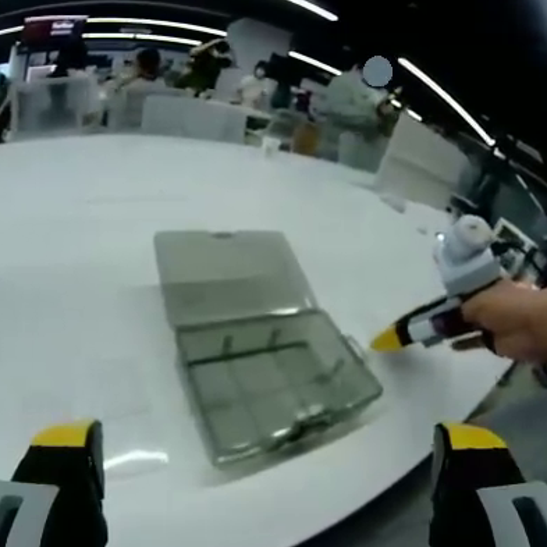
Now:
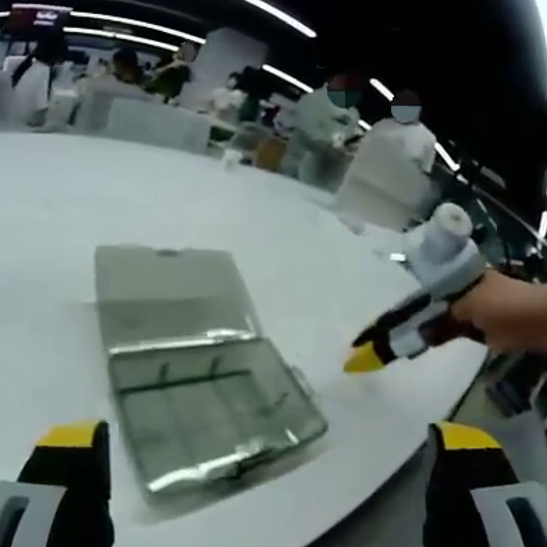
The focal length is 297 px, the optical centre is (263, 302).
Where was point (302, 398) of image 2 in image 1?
[358, 365]
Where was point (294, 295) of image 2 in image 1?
[344, 273]
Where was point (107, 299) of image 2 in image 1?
[170, 281]
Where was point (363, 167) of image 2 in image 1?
[401, 147]
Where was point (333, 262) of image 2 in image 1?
[378, 240]
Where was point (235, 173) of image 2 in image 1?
[276, 160]
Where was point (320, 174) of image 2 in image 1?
[359, 155]
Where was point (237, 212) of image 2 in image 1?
[282, 196]
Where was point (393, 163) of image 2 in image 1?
[429, 142]
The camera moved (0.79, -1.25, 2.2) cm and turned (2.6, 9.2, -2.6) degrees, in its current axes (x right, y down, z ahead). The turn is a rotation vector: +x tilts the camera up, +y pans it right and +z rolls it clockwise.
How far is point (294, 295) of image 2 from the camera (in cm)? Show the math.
In image 1: (344, 273)
Lens distortion: small
With the camera's turn undone = (344, 273) rotated by (-2.6, -9.2, 2.6) degrees = (295, 290)
Shift in y = 290 − 295 = -5 px, too small to triangulate
Depth by eye ≈ 49.4 cm
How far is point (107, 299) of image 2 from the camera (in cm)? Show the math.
In image 1: (170, 281)
Lens distortion: too large to triangulate
Depth by eye ≈ 24.6 cm
